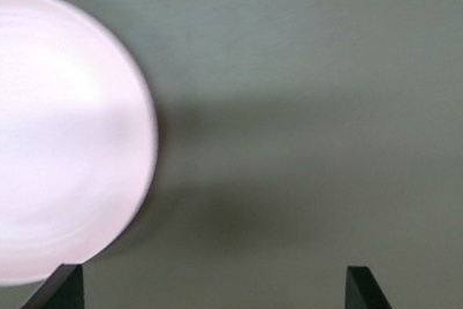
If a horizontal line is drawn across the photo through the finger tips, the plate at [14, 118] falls above it.
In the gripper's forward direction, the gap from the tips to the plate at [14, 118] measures 15.2 centimetres.
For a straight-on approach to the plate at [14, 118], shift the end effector 15.1 centimetres to the left and 4.1 centimetres up.
